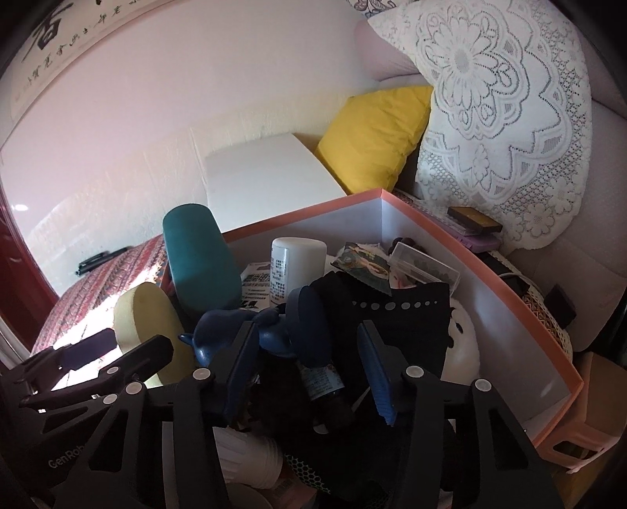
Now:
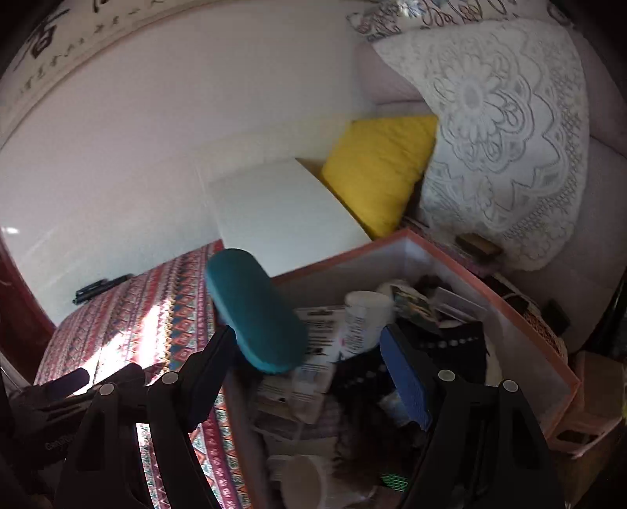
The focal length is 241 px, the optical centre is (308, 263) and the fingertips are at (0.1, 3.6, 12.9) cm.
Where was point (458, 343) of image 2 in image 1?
[411, 306]
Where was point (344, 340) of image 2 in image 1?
[270, 289]
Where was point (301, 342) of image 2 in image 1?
[235, 294]
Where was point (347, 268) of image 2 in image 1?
[311, 225]
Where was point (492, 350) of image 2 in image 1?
[469, 329]
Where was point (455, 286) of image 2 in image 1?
[429, 250]
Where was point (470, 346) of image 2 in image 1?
[427, 312]
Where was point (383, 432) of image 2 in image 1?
[291, 401]
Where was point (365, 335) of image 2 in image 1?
[285, 282]
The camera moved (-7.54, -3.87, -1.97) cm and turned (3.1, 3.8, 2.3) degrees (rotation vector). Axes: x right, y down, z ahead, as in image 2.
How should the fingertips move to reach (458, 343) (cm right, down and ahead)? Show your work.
In image 1: (411, 306)
Lens distortion: too large to triangulate
Depth by eye ≈ 19.0 cm
Right of the camera ≈ 14.4 cm
Down from the camera ≈ 7.6 cm
From the fingertips = (right, down, depth) - fingertips = (14.4, 7.6, 19.0) - (0.1, 3.6, 12.9) = (14.3, 4.0, 6.1) cm
Between the fingers? no
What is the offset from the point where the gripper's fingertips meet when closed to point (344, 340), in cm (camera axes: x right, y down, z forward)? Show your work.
In image 1: (270, 289)
Lens distortion: small
With the camera's turn undone = (270, 289) rotated by (-3.1, -3.8, -2.3) degrees = (254, 305)
Disparity in x = 254 - 344 = -90 px
Pixels from centre = 254 - 308 = -54 px
Depth = (focal length * move right - pixels from centre * move ahead) / disparity = (241 * (-7.54) - (-54) * (-1.97)) / (-90) = (-1817.14 - 106.38) / (-90) = -1923.52 / (-90) = 21.4 cm
Right of the camera ≈ 3.3 cm
Down from the camera ≈ 7.1 cm
From the fingertips = (right, down, depth) - fingertips = (3.3, 7.1, 21.4) - (0.1, 3.6, 12.9) = (3.2, 3.5, 8.5) cm
Between the fingers? no
